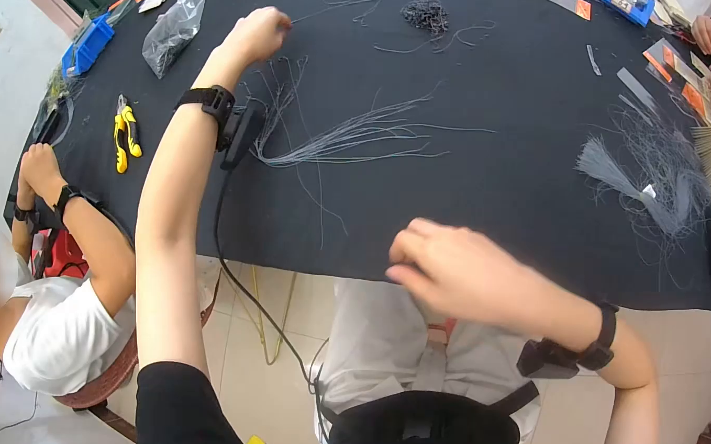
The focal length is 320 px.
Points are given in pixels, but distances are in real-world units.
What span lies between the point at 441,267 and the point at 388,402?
0.973ft

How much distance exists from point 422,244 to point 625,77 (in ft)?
1.520

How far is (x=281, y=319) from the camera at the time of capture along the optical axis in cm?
105.7

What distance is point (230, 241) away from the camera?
0.361 meters

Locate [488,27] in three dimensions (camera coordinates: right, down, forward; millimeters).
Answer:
(200, -303, 396)

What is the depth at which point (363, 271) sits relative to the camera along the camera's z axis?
13.28 inches

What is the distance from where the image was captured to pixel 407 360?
0.470 meters

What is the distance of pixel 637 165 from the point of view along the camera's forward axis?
30.6cm

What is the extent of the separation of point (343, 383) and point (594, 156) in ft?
1.561

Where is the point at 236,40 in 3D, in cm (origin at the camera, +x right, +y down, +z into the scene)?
(-13.2, -20.5, 30.1)

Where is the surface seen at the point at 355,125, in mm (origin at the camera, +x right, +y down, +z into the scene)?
(0, -116, 374)

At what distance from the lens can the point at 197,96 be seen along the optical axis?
0.264 metres

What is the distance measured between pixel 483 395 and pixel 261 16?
59.1 cm

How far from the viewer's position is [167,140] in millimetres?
247

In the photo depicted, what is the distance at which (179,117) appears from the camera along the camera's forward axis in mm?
255

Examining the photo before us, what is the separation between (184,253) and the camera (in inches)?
9.26
